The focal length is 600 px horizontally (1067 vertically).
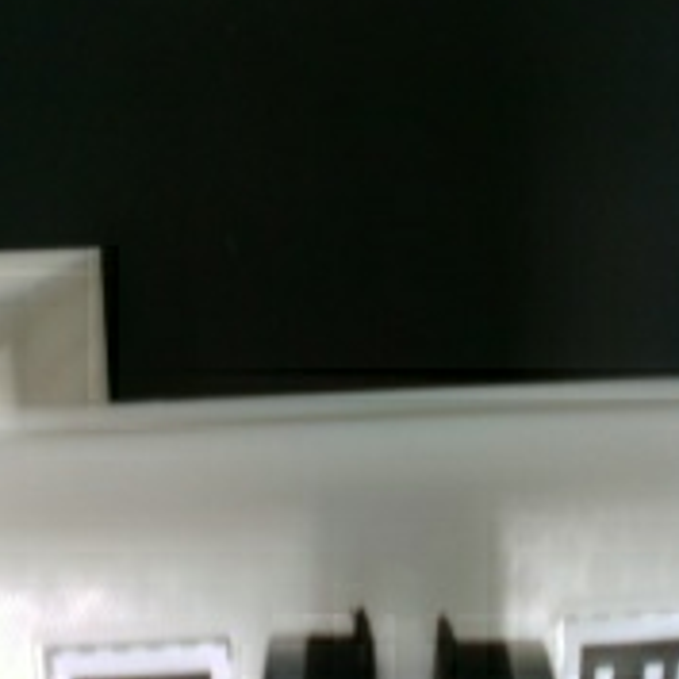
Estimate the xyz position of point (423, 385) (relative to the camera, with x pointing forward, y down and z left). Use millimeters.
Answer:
(155, 7, -22)

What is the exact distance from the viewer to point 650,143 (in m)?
0.151

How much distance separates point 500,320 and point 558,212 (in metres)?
0.021

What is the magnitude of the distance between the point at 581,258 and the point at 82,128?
0.402ft

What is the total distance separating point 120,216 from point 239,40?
0.037 meters

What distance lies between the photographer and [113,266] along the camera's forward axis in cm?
14.8

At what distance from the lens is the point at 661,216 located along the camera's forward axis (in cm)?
15.3

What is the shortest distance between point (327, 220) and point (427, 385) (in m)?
0.035

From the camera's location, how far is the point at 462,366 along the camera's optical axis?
0.154m

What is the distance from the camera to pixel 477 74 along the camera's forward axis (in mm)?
147

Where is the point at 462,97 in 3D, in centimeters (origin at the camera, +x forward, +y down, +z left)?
(14.8, -3.3, -3.0)

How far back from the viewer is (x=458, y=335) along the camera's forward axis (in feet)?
0.503

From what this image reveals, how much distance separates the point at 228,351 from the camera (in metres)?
0.151

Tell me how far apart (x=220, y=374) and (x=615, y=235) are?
10.2cm

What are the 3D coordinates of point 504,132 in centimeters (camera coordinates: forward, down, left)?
(14.9, -2.9, -4.1)

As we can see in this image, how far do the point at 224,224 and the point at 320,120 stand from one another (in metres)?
0.027

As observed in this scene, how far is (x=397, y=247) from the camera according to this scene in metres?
0.151

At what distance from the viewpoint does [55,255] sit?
146 mm
